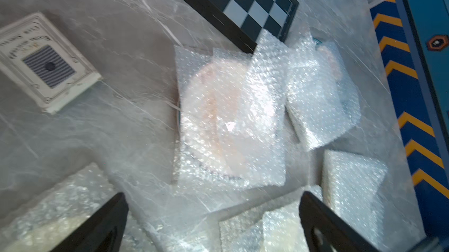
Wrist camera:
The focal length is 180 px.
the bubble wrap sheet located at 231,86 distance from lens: 264 mm
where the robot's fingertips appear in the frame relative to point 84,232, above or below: above
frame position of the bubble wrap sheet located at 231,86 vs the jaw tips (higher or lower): higher
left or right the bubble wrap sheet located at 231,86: right
